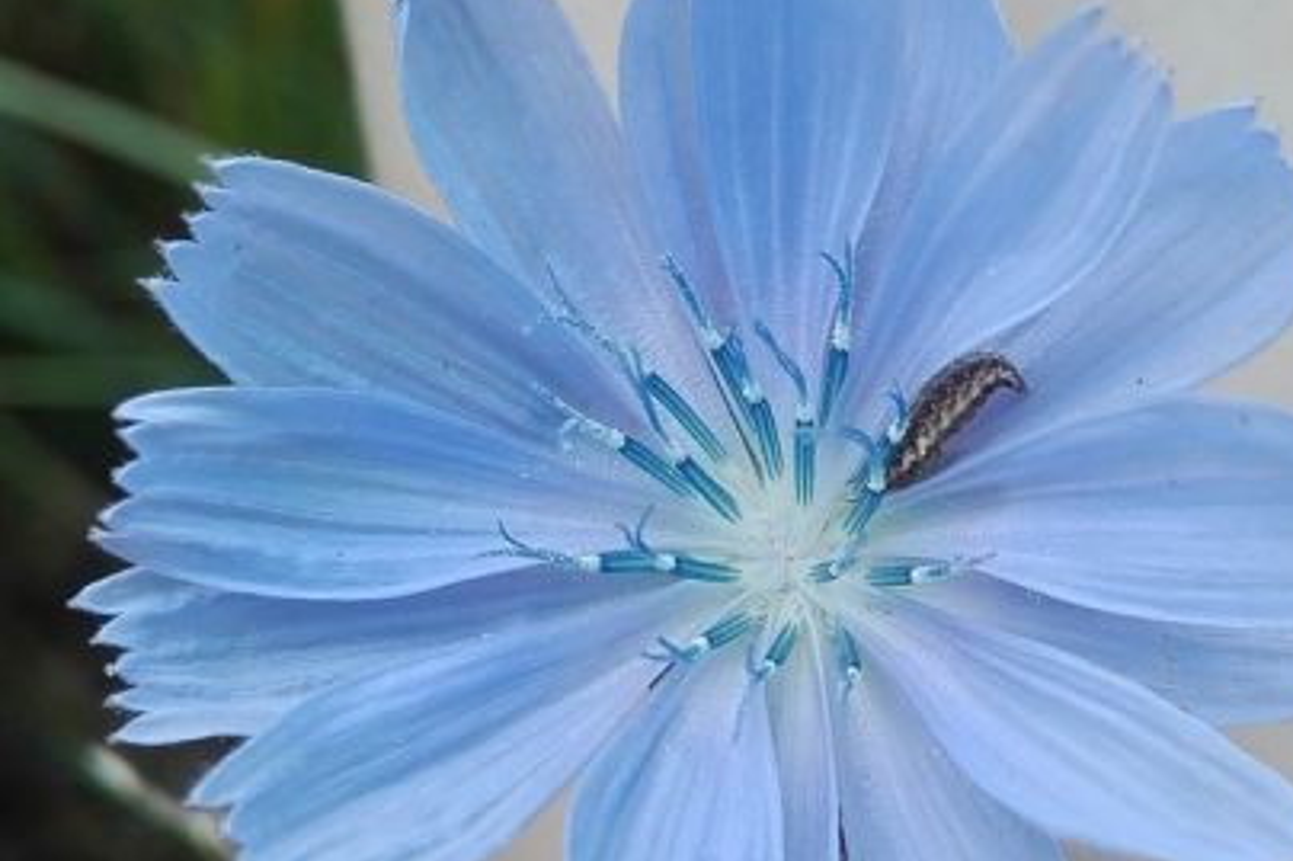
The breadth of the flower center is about 1.3 centimetres.
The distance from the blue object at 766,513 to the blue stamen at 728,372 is 0.4 centimetres.
